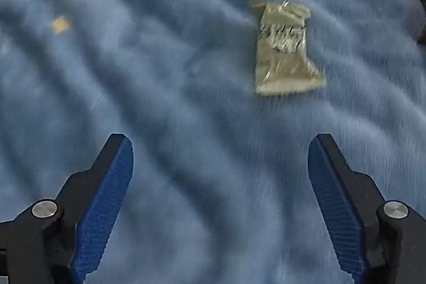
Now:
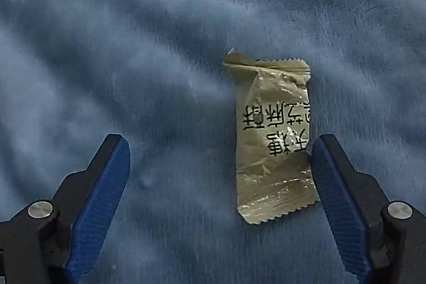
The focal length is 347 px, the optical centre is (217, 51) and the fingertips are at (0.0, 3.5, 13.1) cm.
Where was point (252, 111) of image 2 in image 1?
[264, 27]
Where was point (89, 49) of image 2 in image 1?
out of view
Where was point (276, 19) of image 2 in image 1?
out of view
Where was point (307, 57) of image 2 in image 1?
[301, 2]
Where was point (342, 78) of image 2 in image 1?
[322, 18]
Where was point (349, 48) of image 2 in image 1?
[327, 1]
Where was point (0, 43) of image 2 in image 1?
out of view
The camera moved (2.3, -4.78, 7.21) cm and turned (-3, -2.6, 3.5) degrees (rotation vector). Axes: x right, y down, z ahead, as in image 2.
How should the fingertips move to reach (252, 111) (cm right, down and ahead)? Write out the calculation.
In image 1: (264, 27)
Lens distortion: small
With the camera's turn undone = (264, 27) rotated by (3, 2.6, -3.5) degrees = (278, 5)
Shift in y = 5 − 111 = -106 px
Pixels from centre = 5 − 51 = -46 px
Depth = (focal length × move down − pixels from centre × move ahead) ÷ shift = (347 × (-4.78) − (-46) × 7.21) ÷ (-106) = (-1658.66 − (-331.66)) ÷ (-106) = -1327 ÷ (-106) = 12.5 cm
Right of the camera = (x − centre x) × depth ÷ focal length = (252 − 217) × 12.5 ÷ 347 = 1.3 cm
Down from the camera = (y − centre y) × depth ÷ focal length = (111 − 51) × 12.5 ÷ 347 = 2.2 cm
Offset = (right, down, depth) − fingertips = (1.3, 2.2, 12.5) − (0.0, 3.5, 13.1) = (1.3, -1.3, -0.6) cm
Between the fingers? maybe
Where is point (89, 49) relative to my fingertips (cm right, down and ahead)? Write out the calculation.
In image 1: out of view, so can't triangulate
Depth by eye ≈ 14.1 cm
Right of the camera ≈ -5.5 cm
Down from the camera ≈ -0.1 cm
Offset = (right, down, depth) − fingertips = (-5.5, -0.1, 14.1) − (0.0, 3.5, 13.1) = (-5.5, -3.6, 1.0) cm
Between the fingers? no
